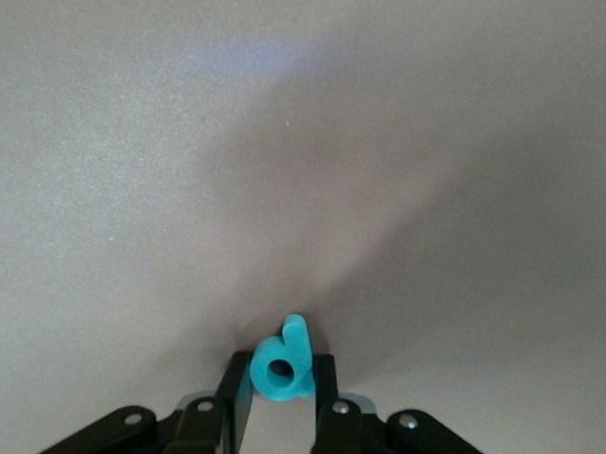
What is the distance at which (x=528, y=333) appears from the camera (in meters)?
0.16

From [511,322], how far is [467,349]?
0.02 m

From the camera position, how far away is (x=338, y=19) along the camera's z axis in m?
0.13

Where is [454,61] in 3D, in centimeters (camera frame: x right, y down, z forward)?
(5.2, -5.6, 13.4)

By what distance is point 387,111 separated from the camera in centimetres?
13.7

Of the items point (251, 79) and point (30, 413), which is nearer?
point (251, 79)

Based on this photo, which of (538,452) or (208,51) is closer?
(208,51)

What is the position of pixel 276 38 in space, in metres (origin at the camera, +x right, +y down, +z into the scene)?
(-0.009, -0.063, 0.131)

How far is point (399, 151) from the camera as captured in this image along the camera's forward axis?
14.0 centimetres

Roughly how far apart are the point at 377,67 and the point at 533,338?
12.3 cm

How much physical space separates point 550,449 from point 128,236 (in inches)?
7.86

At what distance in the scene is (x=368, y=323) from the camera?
0.506 feet

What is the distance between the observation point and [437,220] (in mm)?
146

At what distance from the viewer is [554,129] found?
13.9 centimetres

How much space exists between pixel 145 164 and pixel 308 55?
0.07 metres

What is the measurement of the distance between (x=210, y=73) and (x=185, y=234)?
0.06 meters

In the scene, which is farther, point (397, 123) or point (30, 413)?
point (30, 413)

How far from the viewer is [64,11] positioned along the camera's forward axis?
0.422 ft

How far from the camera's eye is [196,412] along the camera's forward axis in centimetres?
11.4

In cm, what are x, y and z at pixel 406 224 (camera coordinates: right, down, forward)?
(3.9, -0.1, 14.6)

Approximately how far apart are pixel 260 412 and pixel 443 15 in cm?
16.4
